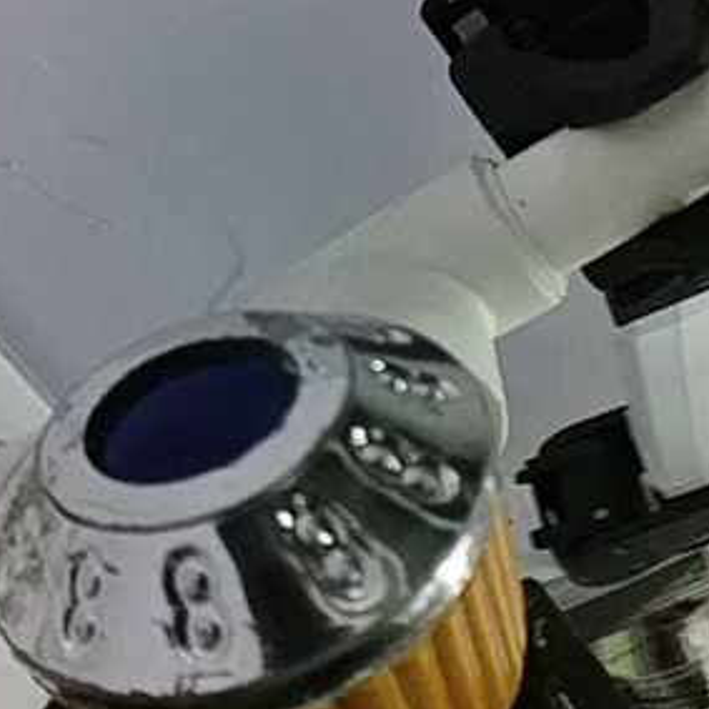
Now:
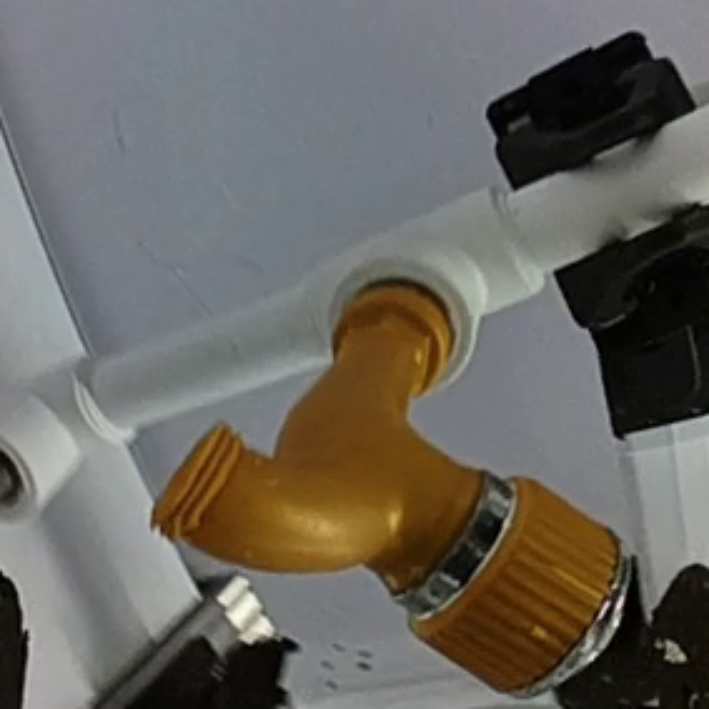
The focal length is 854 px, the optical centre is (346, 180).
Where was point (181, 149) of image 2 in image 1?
out of view
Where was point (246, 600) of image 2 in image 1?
hidden
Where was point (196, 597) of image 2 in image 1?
hidden
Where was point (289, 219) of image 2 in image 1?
[125, 79]
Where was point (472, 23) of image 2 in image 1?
out of view
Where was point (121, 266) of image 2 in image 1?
out of view
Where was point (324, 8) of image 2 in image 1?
out of view
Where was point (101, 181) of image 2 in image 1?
out of view
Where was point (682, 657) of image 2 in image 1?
on the gripper
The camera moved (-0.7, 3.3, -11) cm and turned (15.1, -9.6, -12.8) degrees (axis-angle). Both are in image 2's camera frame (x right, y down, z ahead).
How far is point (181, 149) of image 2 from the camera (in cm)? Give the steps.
In image 1: out of view, so can't triangulate
Estimated depth ≈ 77.5 cm
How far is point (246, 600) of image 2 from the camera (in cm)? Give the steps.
In image 1: hidden, so can't triangulate
Estimated depth ≈ 78.0 cm
